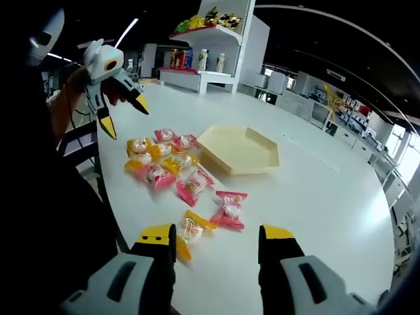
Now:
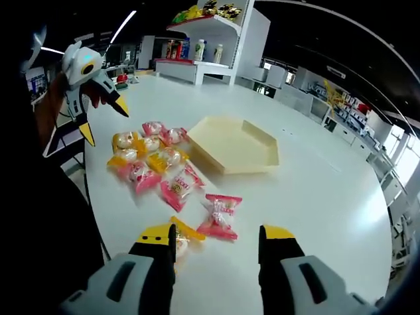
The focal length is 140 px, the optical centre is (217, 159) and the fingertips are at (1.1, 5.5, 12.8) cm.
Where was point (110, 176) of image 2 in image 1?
[127, 177]
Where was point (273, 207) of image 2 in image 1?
[274, 203]
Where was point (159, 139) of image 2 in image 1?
[171, 145]
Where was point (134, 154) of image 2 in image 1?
[149, 158]
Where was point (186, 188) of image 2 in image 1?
[199, 185]
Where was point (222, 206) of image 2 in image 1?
[231, 200]
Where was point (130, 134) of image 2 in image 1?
[144, 140]
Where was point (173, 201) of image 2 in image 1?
[187, 198]
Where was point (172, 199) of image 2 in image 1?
[186, 196]
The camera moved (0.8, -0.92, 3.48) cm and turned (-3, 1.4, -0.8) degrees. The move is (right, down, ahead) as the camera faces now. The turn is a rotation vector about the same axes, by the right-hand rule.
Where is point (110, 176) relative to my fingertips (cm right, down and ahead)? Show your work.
Match in image 1: (127, 177)
Lens distortion: too large to triangulate
Estimated depth ≈ 19.3 cm
Right of the camera ≈ -18.8 cm
Down from the camera ≈ 3.0 cm
From the fingertips = (right, down, depth) − fingertips = (-18.8, 3.0, 19.3) − (1.1, 5.5, 12.8) = (-19.9, -2.5, 6.5) cm
Between the fingers? no
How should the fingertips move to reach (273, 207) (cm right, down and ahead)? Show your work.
Match in image 1: (274, 203)
Lens distortion: too large to triangulate
Estimated depth ≈ 21.3 cm
Right of the camera ≈ 9.4 cm
Down from the camera ≈ 8.1 cm
From the fingertips = (right, down, depth) − fingertips = (9.4, 8.1, 21.3) − (1.1, 5.5, 12.8) = (8.3, 2.6, 8.5) cm
Between the fingers? no
